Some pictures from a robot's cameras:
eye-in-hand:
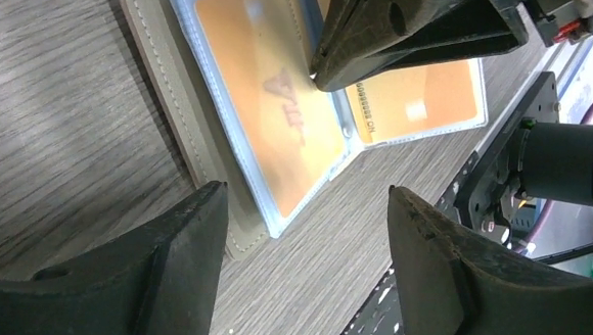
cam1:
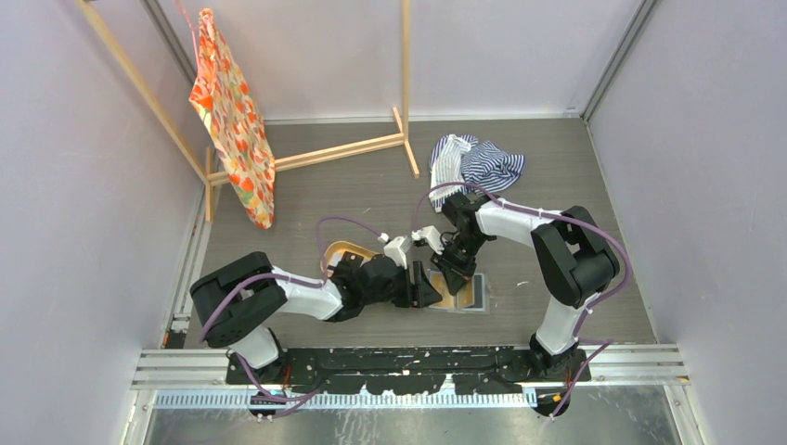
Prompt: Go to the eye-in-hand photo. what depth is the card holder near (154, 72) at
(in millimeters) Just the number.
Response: 139

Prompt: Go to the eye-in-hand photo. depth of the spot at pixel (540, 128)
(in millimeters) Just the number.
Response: 341

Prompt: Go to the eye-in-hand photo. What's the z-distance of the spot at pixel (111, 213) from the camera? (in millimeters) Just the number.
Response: 140

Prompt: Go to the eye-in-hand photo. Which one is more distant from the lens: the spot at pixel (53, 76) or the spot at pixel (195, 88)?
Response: spot at pixel (195, 88)

